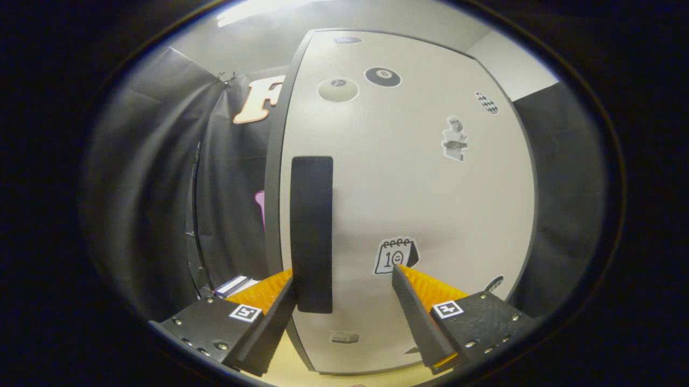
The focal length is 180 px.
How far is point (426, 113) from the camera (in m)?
0.156
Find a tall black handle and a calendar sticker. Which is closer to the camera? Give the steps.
Tall black handle: at (312, 231), depth ≈ 11.6 cm
Calendar sticker: at (396, 256), depth ≈ 15.5 cm
Comparison: 11.6 < 15.5
Closer: tall black handle
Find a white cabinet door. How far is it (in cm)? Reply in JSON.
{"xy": [419, 188], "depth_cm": 15.5}
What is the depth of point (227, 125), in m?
0.603
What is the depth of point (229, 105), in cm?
60.4
